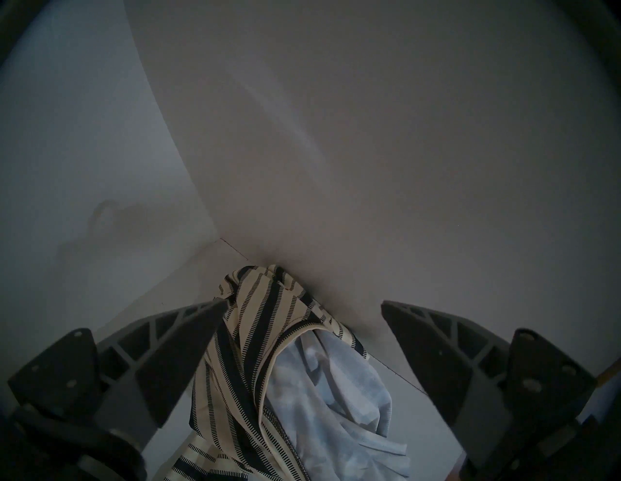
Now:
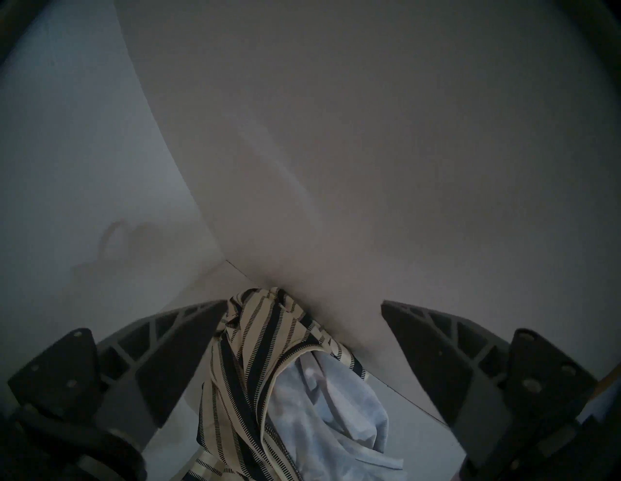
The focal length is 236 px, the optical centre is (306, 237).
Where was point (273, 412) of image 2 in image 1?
[272, 393]
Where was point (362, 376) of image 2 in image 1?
[364, 357]
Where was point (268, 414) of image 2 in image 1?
[266, 396]
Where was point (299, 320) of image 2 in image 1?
[299, 298]
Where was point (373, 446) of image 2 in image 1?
[376, 430]
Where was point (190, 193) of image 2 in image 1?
[184, 167]
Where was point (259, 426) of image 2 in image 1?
[257, 409]
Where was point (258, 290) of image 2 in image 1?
[255, 267]
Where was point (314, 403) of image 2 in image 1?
[315, 383]
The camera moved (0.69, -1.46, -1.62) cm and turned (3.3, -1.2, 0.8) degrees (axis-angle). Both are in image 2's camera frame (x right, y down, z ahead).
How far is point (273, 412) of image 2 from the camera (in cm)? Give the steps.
Same point in image 1: (272, 393)
Lens distortion: too large to triangulate
Estimated depth ≈ 21.0 cm
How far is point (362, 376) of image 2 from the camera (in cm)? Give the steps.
Same point in image 1: (364, 357)
Lens distortion: too large to triangulate
Estimated depth ≈ 27.9 cm
